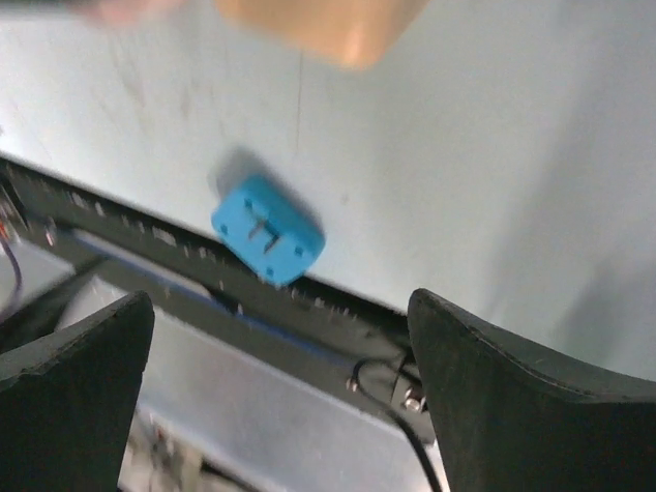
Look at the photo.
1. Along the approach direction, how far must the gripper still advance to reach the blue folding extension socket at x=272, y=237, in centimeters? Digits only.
9.1
